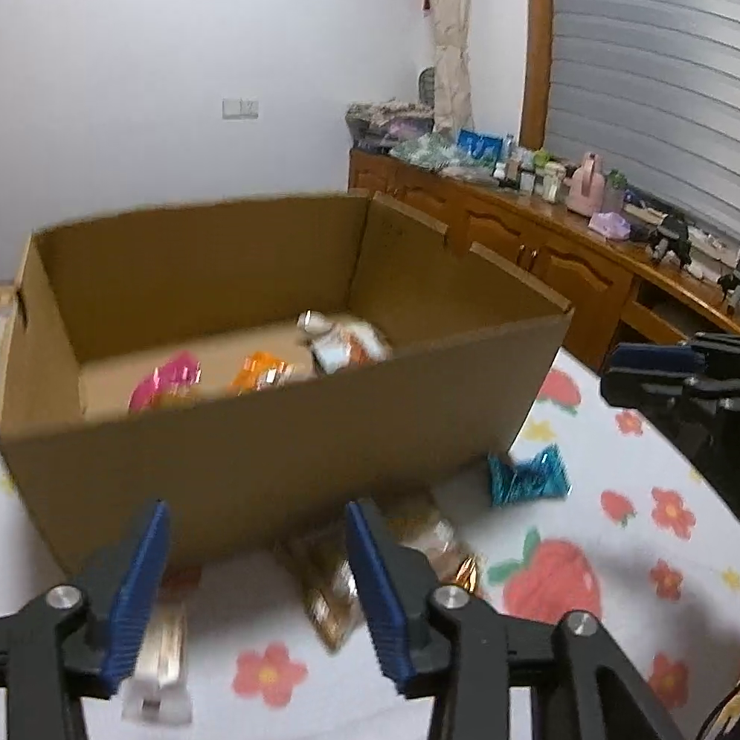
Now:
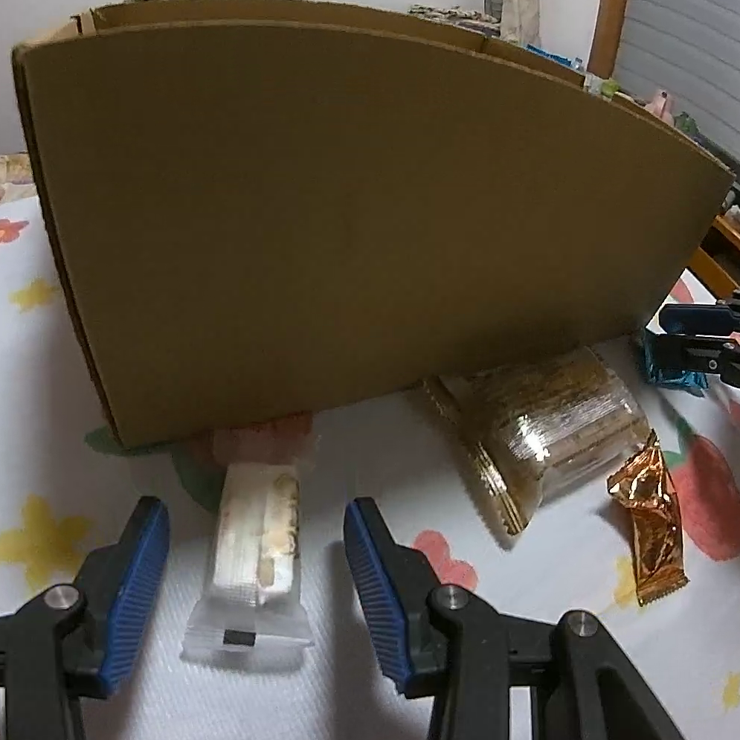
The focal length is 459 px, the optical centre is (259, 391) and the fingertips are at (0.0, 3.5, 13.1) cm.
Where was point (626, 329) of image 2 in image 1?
[484, 457]
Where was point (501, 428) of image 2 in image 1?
[331, 572]
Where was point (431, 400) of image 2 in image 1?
[287, 552]
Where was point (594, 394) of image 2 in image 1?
[413, 537]
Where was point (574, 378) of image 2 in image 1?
[399, 525]
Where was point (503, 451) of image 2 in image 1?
[329, 588]
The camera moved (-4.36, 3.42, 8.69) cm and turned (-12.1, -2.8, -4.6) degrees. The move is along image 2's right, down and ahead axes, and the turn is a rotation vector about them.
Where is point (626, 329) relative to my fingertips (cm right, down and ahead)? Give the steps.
In image 1: (484, 457)
Lens distortion: too large to triangulate
Depth ≈ 19.6 cm
Right of the camera ≈ 20.8 cm
Down from the camera ≈ -3.5 cm
Offset = (right, down, depth) − fingertips = (20.8, -3.5, 19.6) − (0.0, 3.5, 13.1) = (20.8, -7.0, 6.5) cm
Would the fingertips close on that exact spot? no
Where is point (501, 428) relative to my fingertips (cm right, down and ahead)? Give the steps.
In image 1: (331, 572)
Lens distortion: too large to triangulate
Depth ≈ 13.7 cm
Right of the camera ≈ 8.0 cm
Down from the camera ≈ 1.2 cm
Offset = (right, down, depth) − fingertips = (8.0, 1.2, 13.7) − (0.0, 3.5, 13.1) = (8.0, -2.3, 0.6) cm
Would the fingertips close on that exact spot? no
